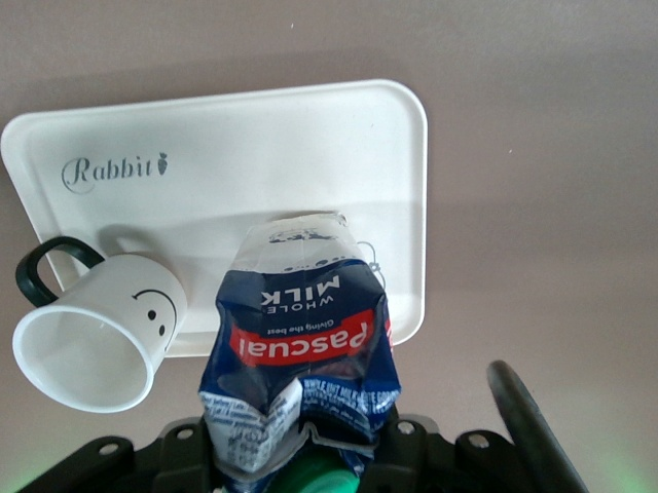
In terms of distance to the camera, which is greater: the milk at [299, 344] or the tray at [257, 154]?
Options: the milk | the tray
the tray
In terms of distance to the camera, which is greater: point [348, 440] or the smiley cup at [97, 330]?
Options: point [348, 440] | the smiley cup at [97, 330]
the smiley cup at [97, 330]
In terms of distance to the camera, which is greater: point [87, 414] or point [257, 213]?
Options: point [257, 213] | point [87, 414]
point [87, 414]
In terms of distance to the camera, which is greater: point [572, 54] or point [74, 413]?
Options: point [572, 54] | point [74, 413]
point [74, 413]
